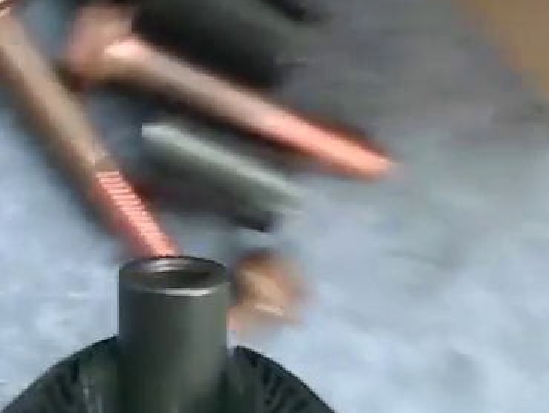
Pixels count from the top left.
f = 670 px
viewer distance to the spot at (x=342, y=251) = 6.3 inches.
lens-to-spot at (x=12, y=216) distance = 5.8 inches.
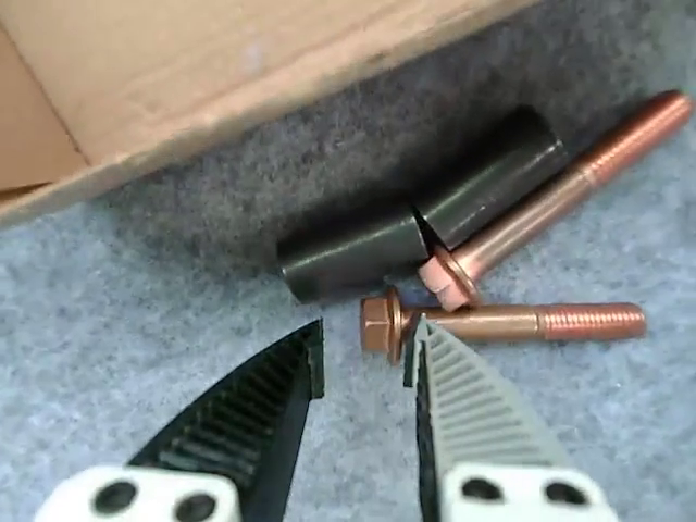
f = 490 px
viewer distance to the spot at (x=280, y=46) = 4.0 inches.
lens-to-spot at (x=195, y=26) distance = 4.0 inches.
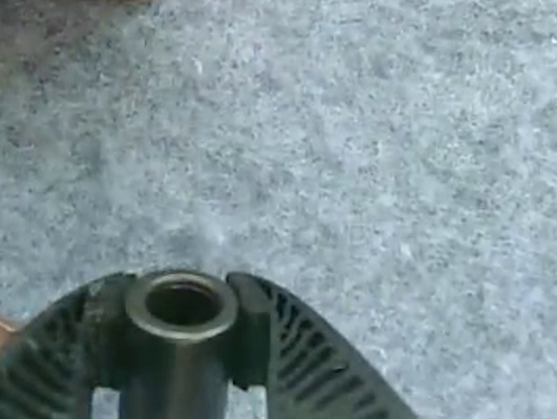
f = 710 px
viewer distance to the spot at (x=343, y=330) = 6.2 inches.
lens-to-spot at (x=74, y=159) distance = 6.4 inches.
